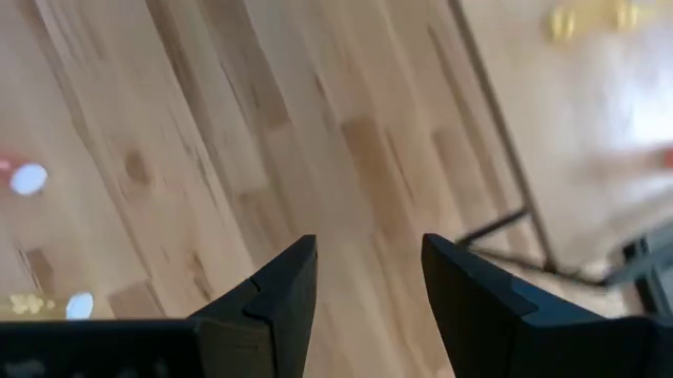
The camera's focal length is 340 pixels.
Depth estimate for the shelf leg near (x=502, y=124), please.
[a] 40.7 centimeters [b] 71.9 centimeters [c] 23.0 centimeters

c

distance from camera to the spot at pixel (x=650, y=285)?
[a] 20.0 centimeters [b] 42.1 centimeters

b

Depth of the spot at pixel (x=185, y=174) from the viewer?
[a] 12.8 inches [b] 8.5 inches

a

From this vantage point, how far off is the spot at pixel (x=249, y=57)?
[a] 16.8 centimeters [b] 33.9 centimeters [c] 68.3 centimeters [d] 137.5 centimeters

b

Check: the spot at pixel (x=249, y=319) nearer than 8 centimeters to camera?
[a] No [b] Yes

b

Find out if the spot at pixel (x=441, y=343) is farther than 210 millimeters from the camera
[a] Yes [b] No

a

